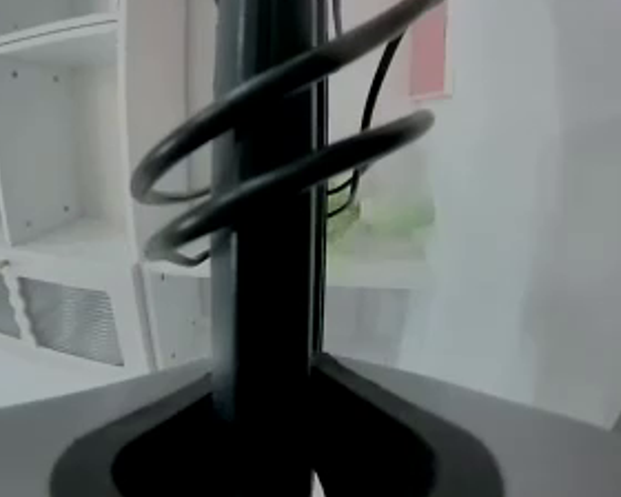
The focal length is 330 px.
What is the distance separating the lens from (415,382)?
0.08 metres

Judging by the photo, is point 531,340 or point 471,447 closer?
point 471,447

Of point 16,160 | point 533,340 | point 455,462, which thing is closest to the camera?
point 455,462

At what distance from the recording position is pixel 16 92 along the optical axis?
1.566ft

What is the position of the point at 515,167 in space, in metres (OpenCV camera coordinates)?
(0.200, -0.073, 0.294)

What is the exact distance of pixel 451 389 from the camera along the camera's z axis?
80mm

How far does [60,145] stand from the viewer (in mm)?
617

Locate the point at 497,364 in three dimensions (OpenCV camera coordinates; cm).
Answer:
(19.3, 12.4, 32.4)

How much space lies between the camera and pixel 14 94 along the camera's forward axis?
47.5 cm

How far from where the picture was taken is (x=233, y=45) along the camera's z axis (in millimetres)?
67

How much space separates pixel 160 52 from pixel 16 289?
1.865 feet

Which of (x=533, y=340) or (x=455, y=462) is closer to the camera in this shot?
(x=455, y=462)

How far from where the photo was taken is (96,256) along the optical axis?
1.822 ft

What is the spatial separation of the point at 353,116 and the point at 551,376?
51.8cm

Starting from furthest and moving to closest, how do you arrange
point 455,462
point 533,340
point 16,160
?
point 16,160, point 533,340, point 455,462

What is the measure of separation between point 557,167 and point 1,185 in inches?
33.39

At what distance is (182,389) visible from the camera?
8.0 cm

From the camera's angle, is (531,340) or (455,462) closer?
(455,462)

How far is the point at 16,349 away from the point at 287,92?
94.4 cm

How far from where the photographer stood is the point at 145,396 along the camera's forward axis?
74mm

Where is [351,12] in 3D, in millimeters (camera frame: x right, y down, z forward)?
(82, -431, 526)

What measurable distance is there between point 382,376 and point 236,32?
94 mm

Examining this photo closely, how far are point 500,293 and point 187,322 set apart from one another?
593 millimetres
